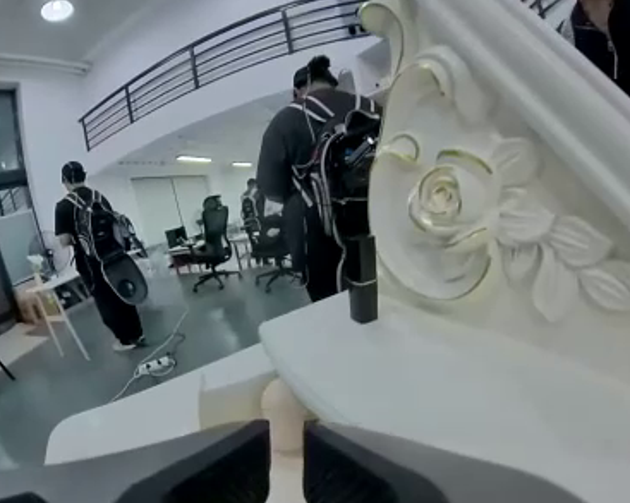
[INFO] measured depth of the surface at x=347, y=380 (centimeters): 15.2
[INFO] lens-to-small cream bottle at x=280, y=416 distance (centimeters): 16.9
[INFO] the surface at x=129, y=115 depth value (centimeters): 348.9
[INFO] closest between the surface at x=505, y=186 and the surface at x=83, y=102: surface at x=505, y=186
